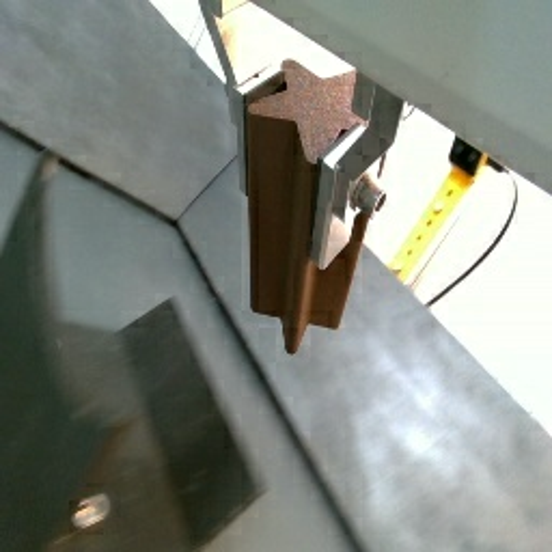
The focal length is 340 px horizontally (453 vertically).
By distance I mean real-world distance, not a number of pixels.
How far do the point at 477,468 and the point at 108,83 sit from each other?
47.9 cm

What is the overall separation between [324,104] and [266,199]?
0.035 metres

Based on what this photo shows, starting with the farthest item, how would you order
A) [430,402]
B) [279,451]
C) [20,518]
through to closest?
[430,402] > [279,451] > [20,518]

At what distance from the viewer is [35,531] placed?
9.5cm

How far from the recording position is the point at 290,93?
0.132m

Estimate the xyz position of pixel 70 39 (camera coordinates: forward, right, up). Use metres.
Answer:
(0.358, -0.213, 0.192)

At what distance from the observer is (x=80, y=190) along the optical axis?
1.128 feet

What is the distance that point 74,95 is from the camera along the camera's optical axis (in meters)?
0.358

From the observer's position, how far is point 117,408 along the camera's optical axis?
7.20 inches

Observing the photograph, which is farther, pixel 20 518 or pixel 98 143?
pixel 98 143

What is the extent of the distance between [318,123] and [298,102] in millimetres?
12

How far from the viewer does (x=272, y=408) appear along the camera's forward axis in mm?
320

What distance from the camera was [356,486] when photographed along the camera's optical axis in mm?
276

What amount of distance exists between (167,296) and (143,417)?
0.468ft

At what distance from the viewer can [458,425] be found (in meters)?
0.306

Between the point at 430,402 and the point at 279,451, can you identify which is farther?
the point at 430,402

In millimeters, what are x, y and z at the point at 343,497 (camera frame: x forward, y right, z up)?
(271, 60, -133)

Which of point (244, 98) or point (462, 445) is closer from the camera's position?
point (244, 98)

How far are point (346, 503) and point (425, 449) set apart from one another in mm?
83

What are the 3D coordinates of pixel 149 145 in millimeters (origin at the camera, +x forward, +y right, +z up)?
(429, -152, 127)

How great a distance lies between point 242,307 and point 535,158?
0.329 metres

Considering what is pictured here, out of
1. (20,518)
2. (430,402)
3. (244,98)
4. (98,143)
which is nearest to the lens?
(20,518)

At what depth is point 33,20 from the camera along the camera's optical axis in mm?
332
